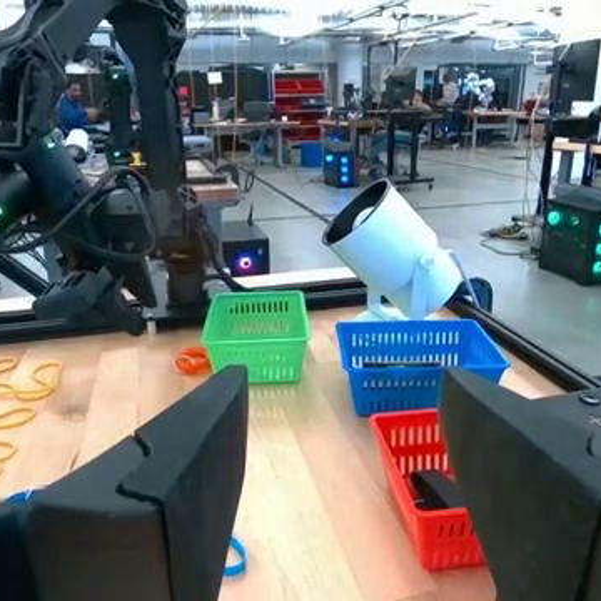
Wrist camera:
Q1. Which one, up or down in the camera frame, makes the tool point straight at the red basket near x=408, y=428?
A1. It's down.

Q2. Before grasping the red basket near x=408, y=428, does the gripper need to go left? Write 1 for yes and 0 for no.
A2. 0

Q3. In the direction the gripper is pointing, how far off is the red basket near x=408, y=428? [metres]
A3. Looks like 0.263 meters.

